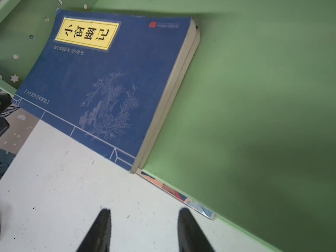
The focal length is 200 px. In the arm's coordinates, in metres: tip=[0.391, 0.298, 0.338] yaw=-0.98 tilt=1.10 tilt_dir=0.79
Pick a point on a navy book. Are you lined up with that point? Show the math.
Navy book: pixel (104, 85)
Spot straight below the gripper: (168, 224)
Gap right in the image ≈ -0.044 m
Gap up in the image ≈ 0.104 m
Image right, in the arm's axes = (cos(yaw), sin(yaw)) = (cos(-0.98), sin(-0.98)) = (0.557, -0.830)
Image up, in the arm's axes = (-sin(yaw), cos(yaw)) = (0.830, 0.557)
Move = gap right · image right + gap up · image up = -0.044 · (0.557, -0.830) + 0.104 · (0.830, 0.557) = (0.062, 0.094) m
Goal = tip + move = (0.391, 0.298) + (0.062, 0.094) = (0.453, 0.392) m
Length of the move = √(0.062² + 0.094²) = 0.113 m
Lined up (within 0.02 m)? 0.113 ≥ 0.02, so no
